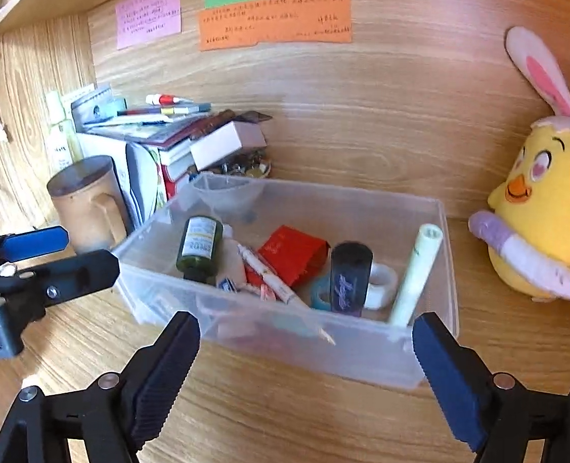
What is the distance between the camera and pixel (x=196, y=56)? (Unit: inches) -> About 15.1 inches from the camera.
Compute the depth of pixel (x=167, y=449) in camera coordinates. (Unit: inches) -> Somewhere near 6.7 inches.
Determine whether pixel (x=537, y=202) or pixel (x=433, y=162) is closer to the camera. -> Pixel (x=537, y=202) is nearer.
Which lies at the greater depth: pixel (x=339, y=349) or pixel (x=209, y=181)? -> Pixel (x=209, y=181) is further.
